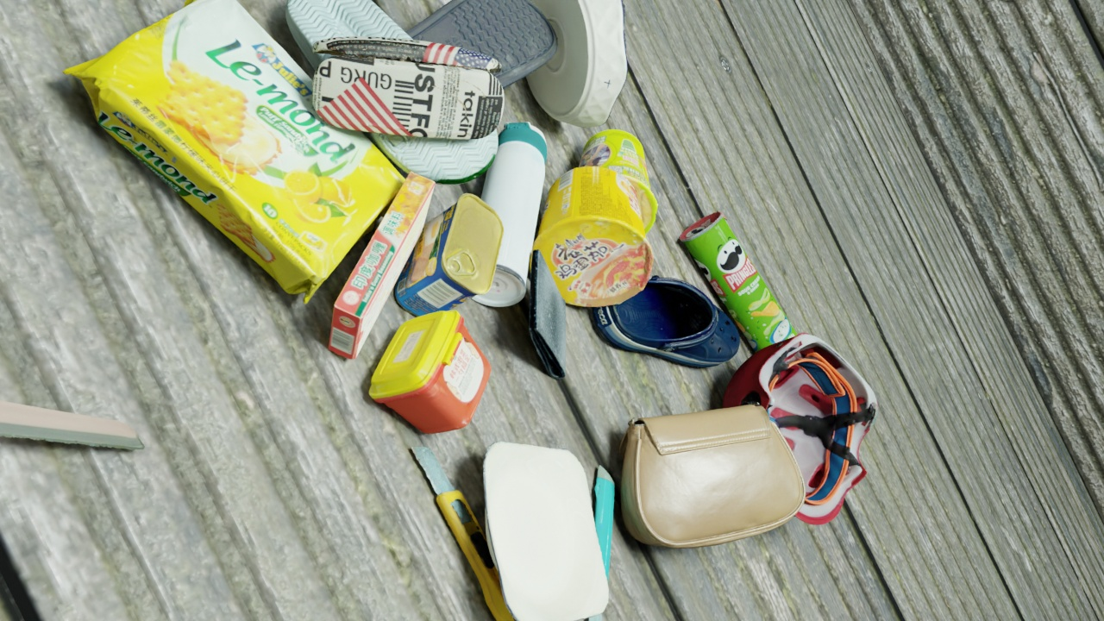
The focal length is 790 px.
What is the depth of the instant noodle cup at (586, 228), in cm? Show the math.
Endpoints: (593, 166), (593, 307)
Physical size ≈ 16.1 cm
Size in the image = 307 - 166 = 141 px
Depth = focal length × physical size / size in the image = 790 × 16.1 / 141 = 90.2 cm
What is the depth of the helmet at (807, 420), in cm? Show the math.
Endpoints: (742, 364), (840, 510)
Physical size ≈ 23.3 cm
Size in the image = √((840 - 742)² + (510 - 364)²) = 176 px
Depth = focal length × physical size / size in the image = 790 × 23.3 / 176 = 104.6 cm
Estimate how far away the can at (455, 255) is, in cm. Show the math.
Endpoints: (475, 195), (415, 316)
Physical size ≈ 12.8 cm
Size in the image = √((475 - 415)² + (316 - 195)²) = 135 px
Depth = focal length × physical size / size in the image = 790 × 12.8 / 135 = 74.9 cm
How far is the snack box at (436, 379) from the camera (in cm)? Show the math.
Endpoints: (463, 318), (399, 414)
Physical size ≈ 10.3 cm
Size in the image = √((463 - 399)² + (414 - 318)²) = 115 px
Depth = focal length × physical size / size in the image = 790 × 10.3 / 115 = 70.8 cm
